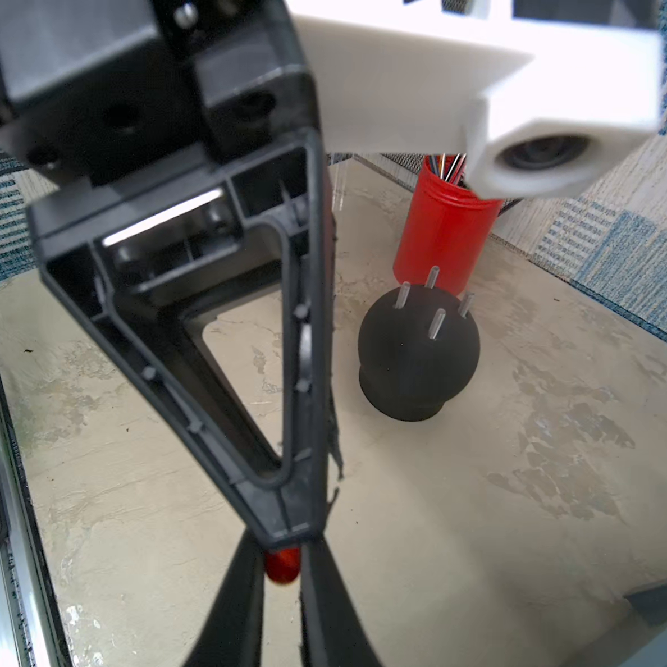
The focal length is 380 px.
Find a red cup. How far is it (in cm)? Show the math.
Pixel: (441, 234)
Opposite edges: (408, 214), (487, 237)
Size in pixels = √((487 − 408)² + (237 − 214)²) = 82 px
Actual size ≈ 9.9 cm
Depth = focal length × actual size / size in pixels = 380 × 9.9 / 82 = 45.9 cm
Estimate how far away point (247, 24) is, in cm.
6.6
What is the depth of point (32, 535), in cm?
33.9
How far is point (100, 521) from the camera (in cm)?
33.8
